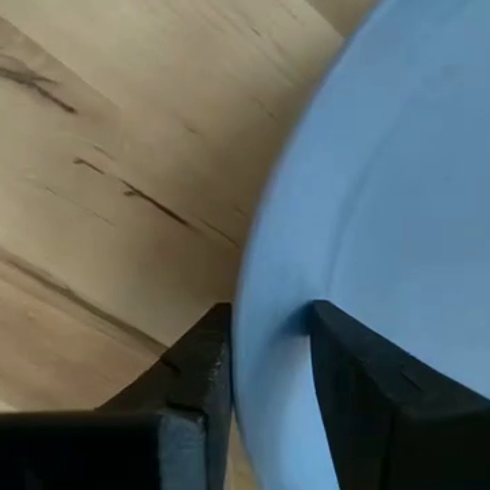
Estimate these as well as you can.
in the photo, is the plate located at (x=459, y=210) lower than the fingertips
no
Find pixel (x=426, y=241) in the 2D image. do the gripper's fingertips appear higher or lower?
lower
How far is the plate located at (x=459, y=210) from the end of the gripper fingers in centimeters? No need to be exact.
5
